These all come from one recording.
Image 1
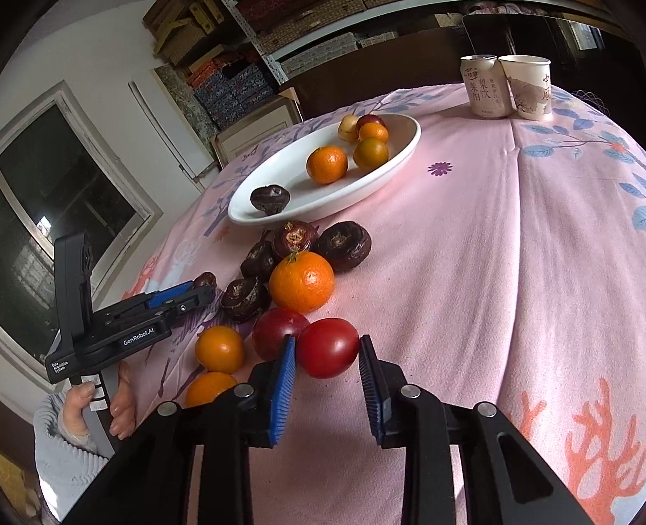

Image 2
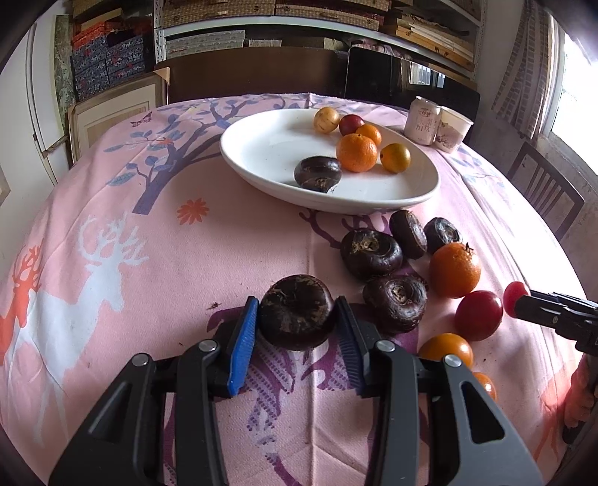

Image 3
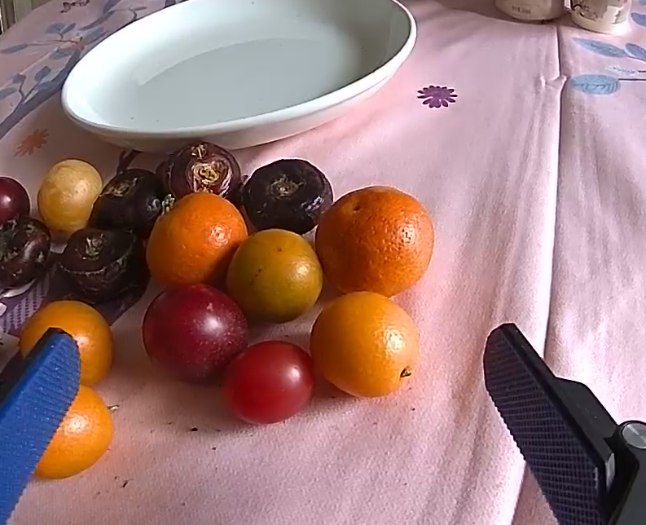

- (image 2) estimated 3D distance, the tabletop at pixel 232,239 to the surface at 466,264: 17.7 centimetres
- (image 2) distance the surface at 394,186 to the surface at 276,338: 20.7 centimetres
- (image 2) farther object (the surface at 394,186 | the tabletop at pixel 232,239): the surface at 394,186
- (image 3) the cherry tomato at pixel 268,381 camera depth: 16.1 centimetres
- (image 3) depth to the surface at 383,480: 15.2 centimetres
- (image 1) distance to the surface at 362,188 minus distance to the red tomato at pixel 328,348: 9.6 centimetres
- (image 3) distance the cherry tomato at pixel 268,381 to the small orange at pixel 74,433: 7.0 centimetres
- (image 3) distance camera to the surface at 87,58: 34.0 centimetres
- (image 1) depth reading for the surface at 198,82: 121.6 centimetres
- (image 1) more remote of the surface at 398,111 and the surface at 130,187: the surface at 130,187
